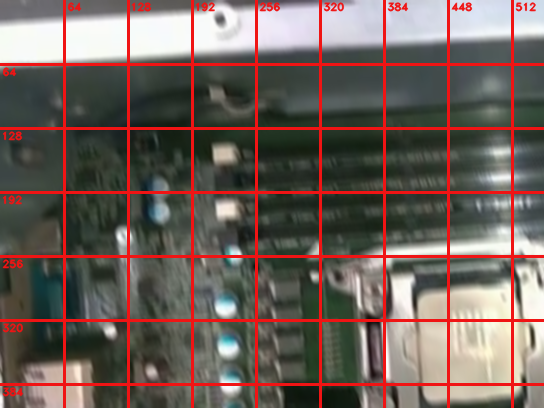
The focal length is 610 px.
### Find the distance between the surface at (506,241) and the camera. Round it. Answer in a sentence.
The range from the camera to the surface at (506,241) is 10 in.

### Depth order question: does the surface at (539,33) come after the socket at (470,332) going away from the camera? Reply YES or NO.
NO

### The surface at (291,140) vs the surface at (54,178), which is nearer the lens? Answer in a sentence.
Between the surface at (54,178) and the surface at (291,140), the nearer to the camera turns out to be the surface at (54,178).

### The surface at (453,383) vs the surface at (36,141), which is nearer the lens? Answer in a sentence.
Between the surface at (453,383) and the surface at (36,141), the one closer to the camera is the surface at (36,141).

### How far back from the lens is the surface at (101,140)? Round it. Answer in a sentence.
The range from the camera to the surface at (101,140) is 9 in.

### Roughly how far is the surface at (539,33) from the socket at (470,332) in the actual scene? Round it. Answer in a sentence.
A string stretched from the surface at (539,33) to the socket at (470,332) would measure 7 in.

